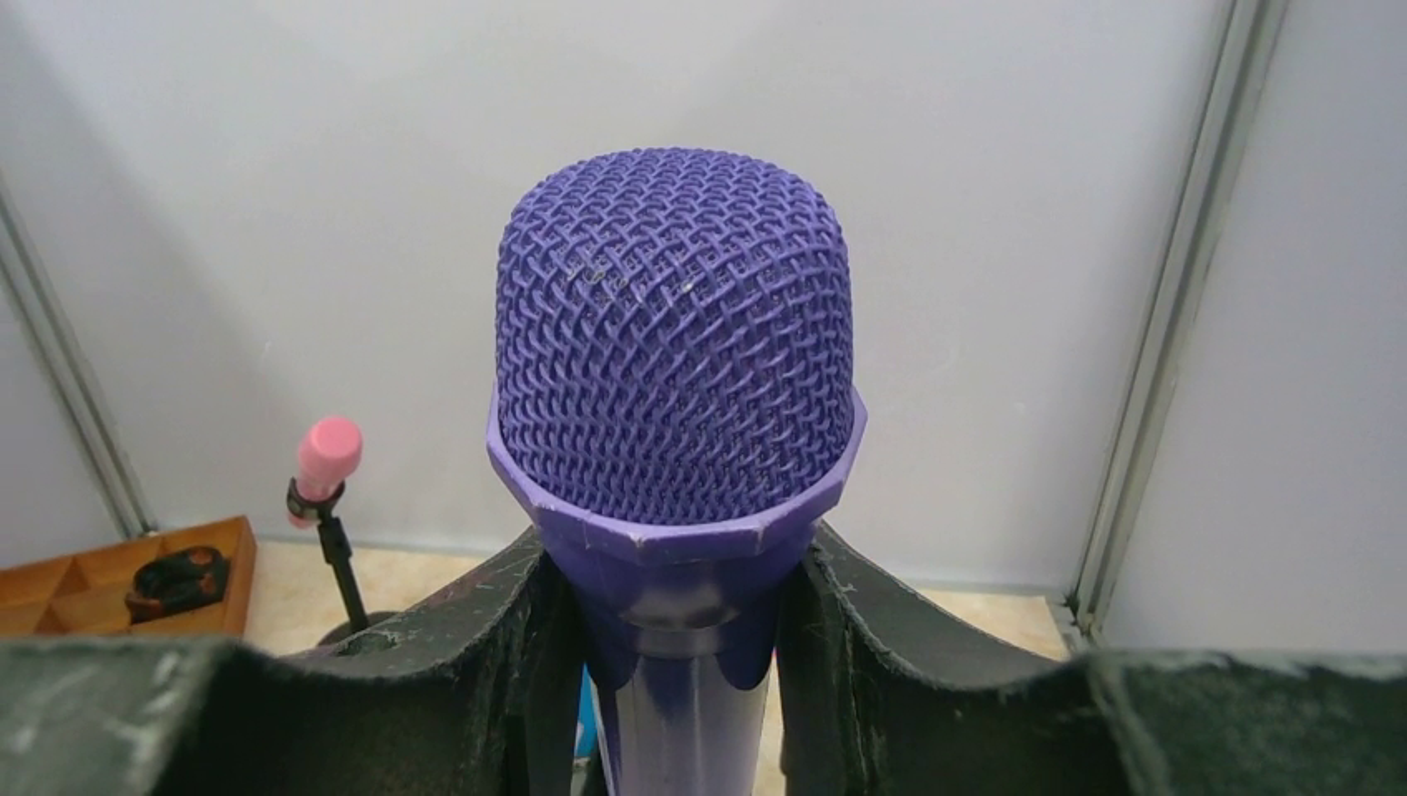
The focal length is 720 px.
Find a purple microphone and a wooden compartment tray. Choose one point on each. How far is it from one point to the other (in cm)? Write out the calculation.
Purple microphone: pixel (676, 413), depth ≈ 7.7 cm
Wooden compartment tray: pixel (60, 592), depth ≈ 77.6 cm
Offset across the image ≈ 73.1 cm
Depth offset = 77.6 - 7.7 = 69.9 cm
Total distance = √(offset across the image² + depth offset²) = √(73.1² + 69.9²) = 101.1 cm
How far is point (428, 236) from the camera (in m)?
0.742
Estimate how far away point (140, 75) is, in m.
0.704
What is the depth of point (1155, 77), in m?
0.599
